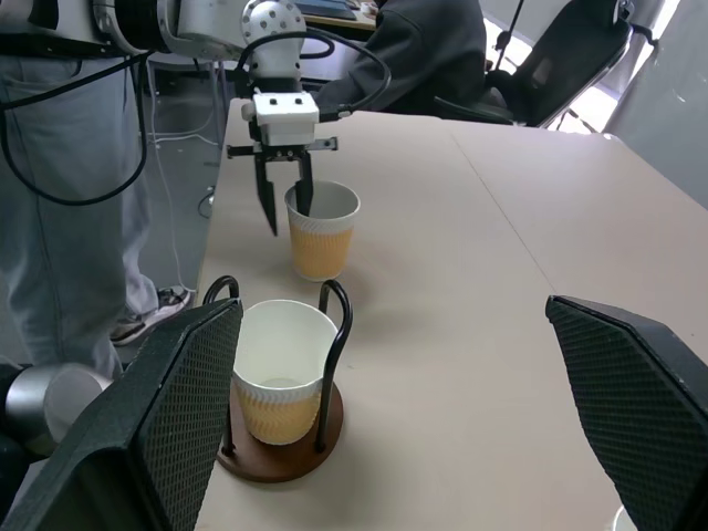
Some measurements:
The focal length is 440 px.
From where this photo was taken, how far away is the surface at (476, 371) (cm)? Round it. Spell it out.
Answer: Thirty-nine centimetres.
Could you estimate how far the surface at (108, 173) is from the camera (cm)? Round it. Spell it out.
Answer: Seventy-three centimetres.
Not the pixel distance, the real one: how far is the surface at (672, 493) from the surface at (465, 356) (cm)? Round it. Spell it out.
Answer: Thirty-five centimetres.
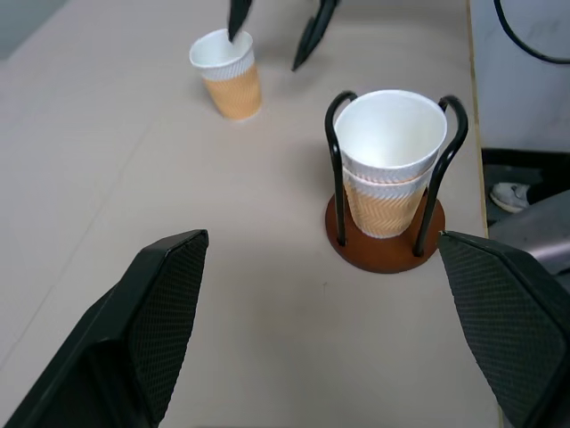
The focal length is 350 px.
From where this photo was taken, how far away is the surface at (123, 393) (cm)? Round it. Spell it out.
Answer: Six centimetres.
Could you estimate how far the surface at (155, 267) is from the camera (cm)? Round it. Spell it out.
Answer: Seven centimetres.
Not the pixel distance, the real one: how far is the surface at (218, 78) from the surface at (123, 393) (cm)? Round it. Spell it out.
Answer: Thirty-seven centimetres.
